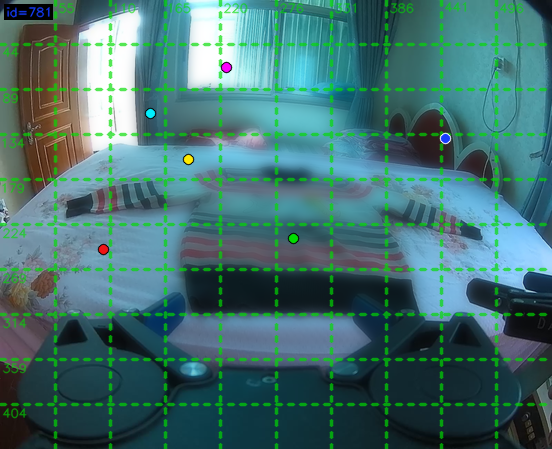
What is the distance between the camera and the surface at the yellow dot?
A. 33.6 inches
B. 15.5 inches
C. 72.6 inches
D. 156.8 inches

A

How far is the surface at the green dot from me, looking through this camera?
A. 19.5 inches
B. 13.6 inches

A

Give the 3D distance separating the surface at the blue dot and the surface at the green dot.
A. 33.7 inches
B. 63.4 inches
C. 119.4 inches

B

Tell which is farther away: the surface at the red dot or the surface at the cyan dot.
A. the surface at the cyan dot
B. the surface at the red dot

A

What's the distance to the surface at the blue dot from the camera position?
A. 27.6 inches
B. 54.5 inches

B

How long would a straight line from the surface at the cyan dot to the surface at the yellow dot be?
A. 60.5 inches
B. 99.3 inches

A

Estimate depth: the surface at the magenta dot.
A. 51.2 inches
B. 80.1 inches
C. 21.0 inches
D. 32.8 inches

B

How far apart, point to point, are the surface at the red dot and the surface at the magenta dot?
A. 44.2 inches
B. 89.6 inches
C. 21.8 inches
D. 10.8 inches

B

